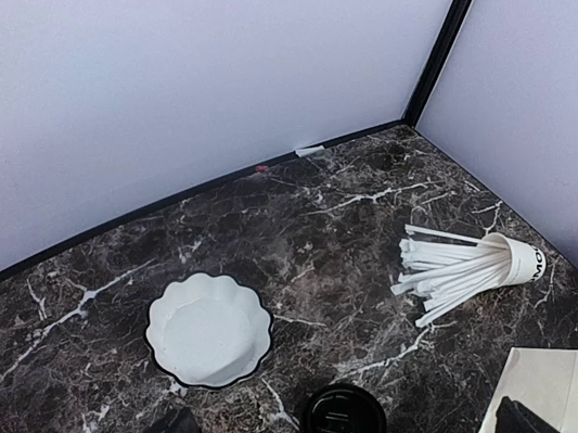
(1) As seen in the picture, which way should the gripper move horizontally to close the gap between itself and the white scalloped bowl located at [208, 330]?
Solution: Left
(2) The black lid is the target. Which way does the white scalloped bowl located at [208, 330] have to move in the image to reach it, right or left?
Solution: Right
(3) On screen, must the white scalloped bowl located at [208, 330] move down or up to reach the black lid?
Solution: Down
